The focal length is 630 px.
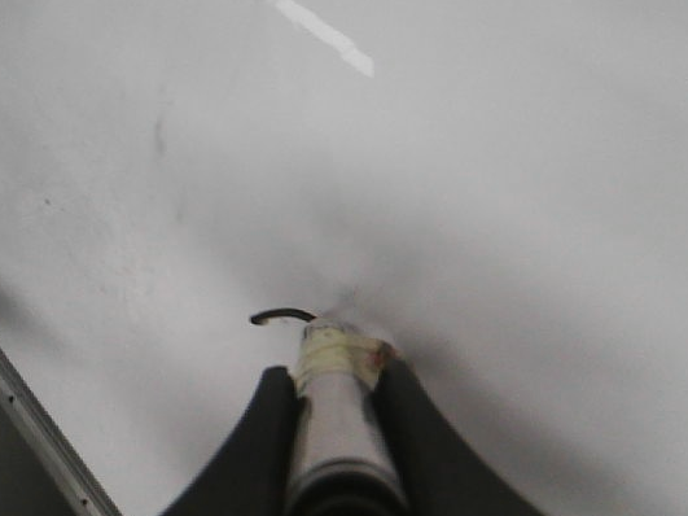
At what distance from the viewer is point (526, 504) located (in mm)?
73

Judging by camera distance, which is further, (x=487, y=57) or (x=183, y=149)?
(x=183, y=149)

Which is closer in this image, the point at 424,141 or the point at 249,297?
the point at 424,141

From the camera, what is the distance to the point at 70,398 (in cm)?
26.9

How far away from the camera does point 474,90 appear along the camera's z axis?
0.541ft

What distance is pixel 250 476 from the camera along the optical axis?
0.255 feet

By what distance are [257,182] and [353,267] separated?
0.142ft

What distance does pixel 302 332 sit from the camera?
20.4 centimetres

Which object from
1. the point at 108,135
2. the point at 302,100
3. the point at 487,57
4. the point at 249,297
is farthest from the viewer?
the point at 108,135

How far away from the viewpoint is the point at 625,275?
0.506ft

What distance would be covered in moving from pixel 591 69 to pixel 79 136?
0.601 ft

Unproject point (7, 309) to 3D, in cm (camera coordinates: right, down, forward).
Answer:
(-14.9, 2.3, 28.2)

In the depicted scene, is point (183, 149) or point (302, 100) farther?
point (183, 149)

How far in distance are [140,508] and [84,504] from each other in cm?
3.3

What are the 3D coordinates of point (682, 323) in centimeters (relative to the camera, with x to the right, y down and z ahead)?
(7.9, 1.5, 15.0)

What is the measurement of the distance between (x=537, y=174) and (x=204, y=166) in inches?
4.35

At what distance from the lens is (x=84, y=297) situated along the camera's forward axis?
253mm

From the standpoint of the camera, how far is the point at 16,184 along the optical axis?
26.5cm

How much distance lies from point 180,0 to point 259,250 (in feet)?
0.28

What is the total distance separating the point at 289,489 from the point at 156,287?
17.0cm

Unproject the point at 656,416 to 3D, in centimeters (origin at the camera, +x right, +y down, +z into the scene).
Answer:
(7.5, 3.8, 15.6)

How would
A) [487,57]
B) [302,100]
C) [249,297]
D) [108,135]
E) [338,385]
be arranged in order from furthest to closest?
[108,135] > [249,297] > [302,100] > [487,57] > [338,385]

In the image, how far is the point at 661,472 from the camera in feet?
0.52
